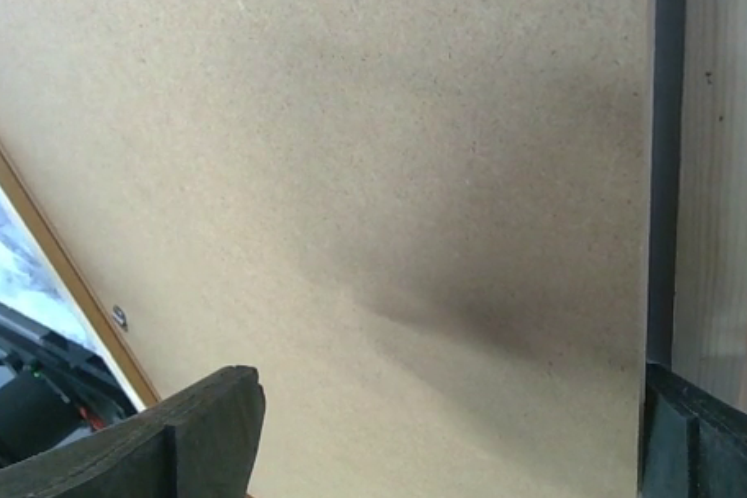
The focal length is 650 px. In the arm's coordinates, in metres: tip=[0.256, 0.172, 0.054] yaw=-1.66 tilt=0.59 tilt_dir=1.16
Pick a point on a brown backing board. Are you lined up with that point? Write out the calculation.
Brown backing board: pixel (312, 135)
Where the gripper would land: (480, 336)
Error right in the image ≈ -0.047 m
Error up in the image ≈ 0.041 m
Image right, in the arm's axes = (cos(yaw), sin(yaw)) = (cos(-1.66), sin(-1.66)) = (-0.089, -0.996)
Image up, in the arm's axes = (-sin(yaw), cos(yaw)) = (0.996, -0.089)
Move = error right · image right + error up · image up = -0.047 · (-0.089, -0.996) + 0.041 · (0.996, -0.089) = (0.045, 0.043) m
Target = tip + move = (0.256, 0.172) + (0.045, 0.043) = (0.301, 0.215) m
Distance to move = √(0.045² + 0.043²) = 0.062 m
Lined up (within 0.02 m)? 0.062 ≥ 0.02, so no
